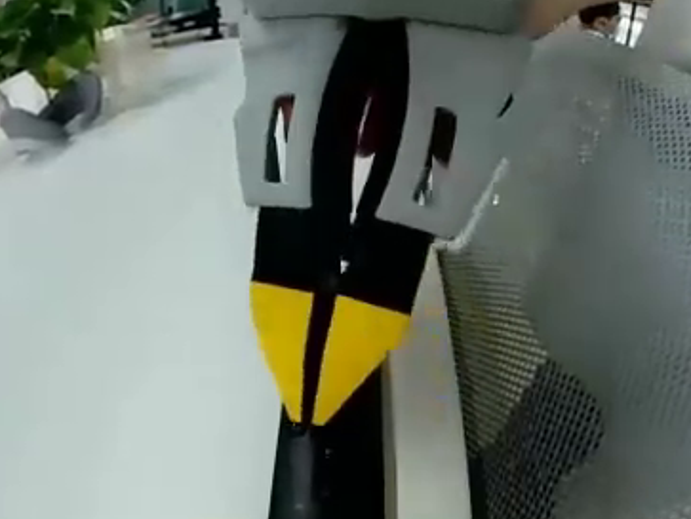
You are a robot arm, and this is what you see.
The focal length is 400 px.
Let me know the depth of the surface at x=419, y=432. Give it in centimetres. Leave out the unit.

14.4

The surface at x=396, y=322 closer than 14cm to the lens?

Yes

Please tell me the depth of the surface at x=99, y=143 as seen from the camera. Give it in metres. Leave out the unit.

0.428

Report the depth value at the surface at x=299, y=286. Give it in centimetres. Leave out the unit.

11.6

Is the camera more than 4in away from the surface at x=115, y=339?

Yes

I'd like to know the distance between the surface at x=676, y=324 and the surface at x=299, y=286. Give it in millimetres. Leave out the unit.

127

